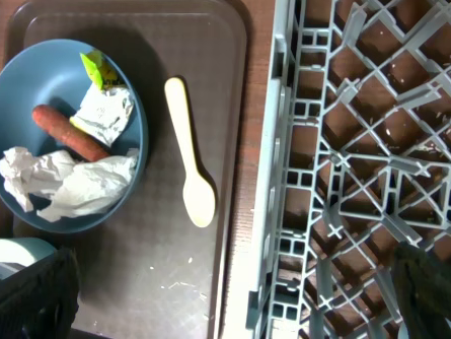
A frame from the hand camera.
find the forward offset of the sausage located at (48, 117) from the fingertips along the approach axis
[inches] around 10.9 in
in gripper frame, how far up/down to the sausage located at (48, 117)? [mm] down: 43 mm
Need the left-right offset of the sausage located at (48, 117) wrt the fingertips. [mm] left: 205 mm
